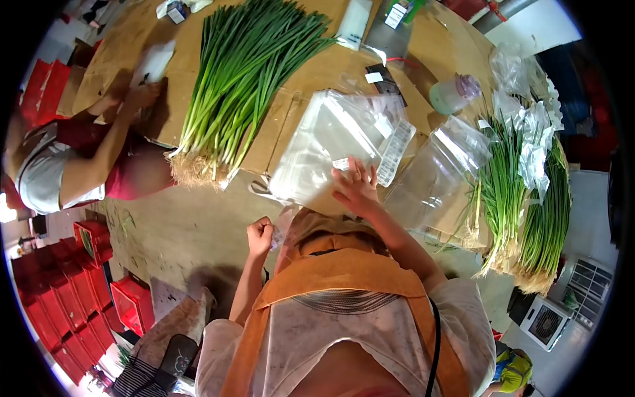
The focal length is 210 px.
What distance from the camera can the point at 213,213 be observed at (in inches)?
55.18

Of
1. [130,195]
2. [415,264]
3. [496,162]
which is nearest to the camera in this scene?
[415,264]

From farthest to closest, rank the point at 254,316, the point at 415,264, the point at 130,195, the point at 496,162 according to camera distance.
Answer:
the point at 130,195, the point at 496,162, the point at 415,264, the point at 254,316

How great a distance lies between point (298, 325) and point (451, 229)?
641 mm

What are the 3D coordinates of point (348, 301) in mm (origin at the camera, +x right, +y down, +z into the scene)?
(44, 130, 227)

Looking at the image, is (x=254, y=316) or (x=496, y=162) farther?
(x=496, y=162)

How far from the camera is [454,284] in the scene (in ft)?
0.862

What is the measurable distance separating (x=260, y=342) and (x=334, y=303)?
10.4 cm

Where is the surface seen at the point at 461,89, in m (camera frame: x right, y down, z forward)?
(0.405, -0.291, 0.387)

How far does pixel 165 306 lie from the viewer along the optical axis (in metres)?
1.554

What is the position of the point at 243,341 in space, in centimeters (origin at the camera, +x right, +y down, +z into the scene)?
(-8.3, 17.6, 19.2)

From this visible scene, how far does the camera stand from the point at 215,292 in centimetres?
146.6

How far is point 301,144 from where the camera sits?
0.517 meters

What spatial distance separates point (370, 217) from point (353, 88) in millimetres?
360

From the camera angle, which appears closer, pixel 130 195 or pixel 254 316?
pixel 254 316

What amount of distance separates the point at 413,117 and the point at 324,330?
1.983 feet

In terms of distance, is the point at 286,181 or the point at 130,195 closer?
the point at 286,181

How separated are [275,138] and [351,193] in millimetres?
251

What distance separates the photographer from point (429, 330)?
0.168m

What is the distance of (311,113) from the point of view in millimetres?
510

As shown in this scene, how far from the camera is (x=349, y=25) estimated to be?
1.571 feet

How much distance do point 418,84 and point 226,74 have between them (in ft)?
1.859

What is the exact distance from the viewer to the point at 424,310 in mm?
194
